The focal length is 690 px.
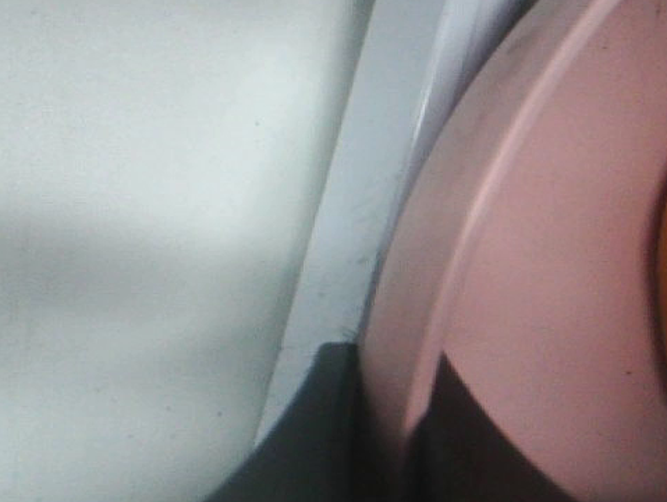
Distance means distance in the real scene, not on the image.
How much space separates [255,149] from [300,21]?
3.4cm

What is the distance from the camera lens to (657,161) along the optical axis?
6.03 inches

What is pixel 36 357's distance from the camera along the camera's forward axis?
16.0 centimetres

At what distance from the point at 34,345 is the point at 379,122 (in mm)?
90

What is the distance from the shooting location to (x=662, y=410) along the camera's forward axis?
16.7cm

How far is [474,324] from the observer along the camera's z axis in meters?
0.135

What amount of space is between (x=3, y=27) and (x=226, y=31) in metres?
0.046

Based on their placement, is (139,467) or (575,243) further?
(139,467)

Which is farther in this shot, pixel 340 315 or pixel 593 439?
pixel 593 439

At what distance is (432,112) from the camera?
0.132 m

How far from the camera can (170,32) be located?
15.8 cm

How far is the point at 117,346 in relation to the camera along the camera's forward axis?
16.8cm

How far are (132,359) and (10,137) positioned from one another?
57 mm

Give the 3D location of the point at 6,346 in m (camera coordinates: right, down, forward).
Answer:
(-0.070, 0.020, 0.156)

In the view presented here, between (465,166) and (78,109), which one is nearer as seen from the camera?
(465,166)

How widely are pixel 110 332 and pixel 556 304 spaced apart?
3.98 inches

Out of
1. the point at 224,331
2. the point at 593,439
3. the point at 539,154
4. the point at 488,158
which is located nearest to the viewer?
the point at 488,158

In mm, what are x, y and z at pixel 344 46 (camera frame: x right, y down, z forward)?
(3, -53, 179)

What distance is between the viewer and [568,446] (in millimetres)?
156

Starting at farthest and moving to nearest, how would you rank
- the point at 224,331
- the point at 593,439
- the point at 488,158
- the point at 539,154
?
the point at 224,331 > the point at 593,439 > the point at 539,154 > the point at 488,158

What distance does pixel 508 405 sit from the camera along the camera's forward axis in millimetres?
144

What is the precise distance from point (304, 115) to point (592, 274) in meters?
0.081

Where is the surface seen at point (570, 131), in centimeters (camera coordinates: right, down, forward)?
(4.8, -2.4, 13.8)
